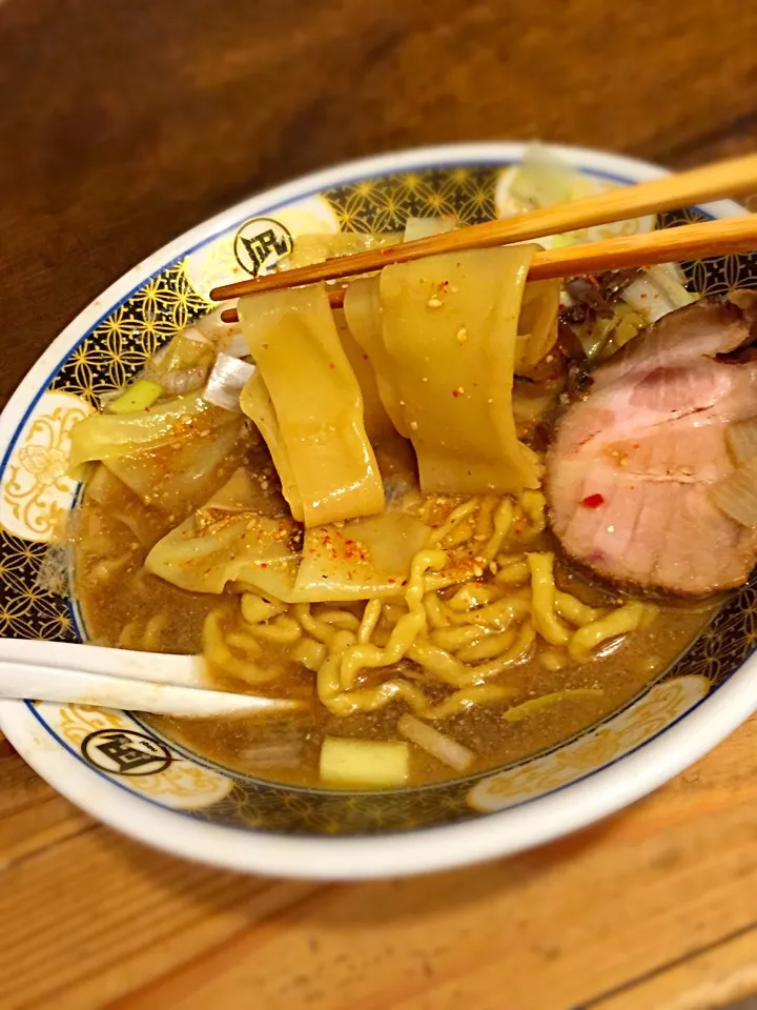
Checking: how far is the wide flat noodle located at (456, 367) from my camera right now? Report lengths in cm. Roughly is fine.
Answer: 31 cm
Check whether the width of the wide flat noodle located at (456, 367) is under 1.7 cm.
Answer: no
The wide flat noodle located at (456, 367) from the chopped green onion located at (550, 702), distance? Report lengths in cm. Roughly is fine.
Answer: 9 cm
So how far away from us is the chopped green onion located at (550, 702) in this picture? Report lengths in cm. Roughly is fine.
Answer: 30 cm
